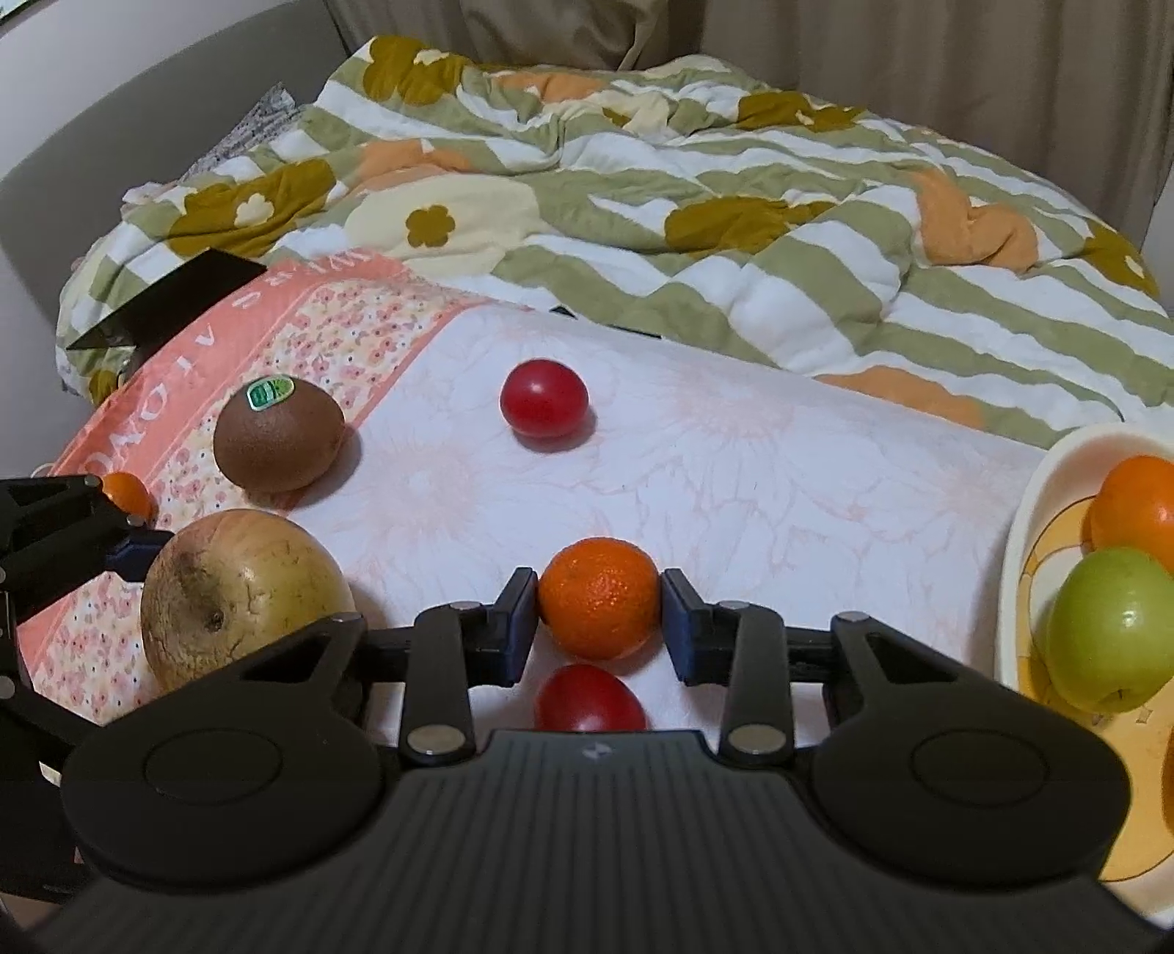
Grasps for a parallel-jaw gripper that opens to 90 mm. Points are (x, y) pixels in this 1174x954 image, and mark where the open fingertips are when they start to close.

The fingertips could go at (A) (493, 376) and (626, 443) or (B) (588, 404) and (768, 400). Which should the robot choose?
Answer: A

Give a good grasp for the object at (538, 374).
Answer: [[463, 414], [638, 407]]

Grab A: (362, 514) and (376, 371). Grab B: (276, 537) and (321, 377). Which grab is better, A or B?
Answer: B

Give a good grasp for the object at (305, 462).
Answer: [[258, 541], [315, 376]]

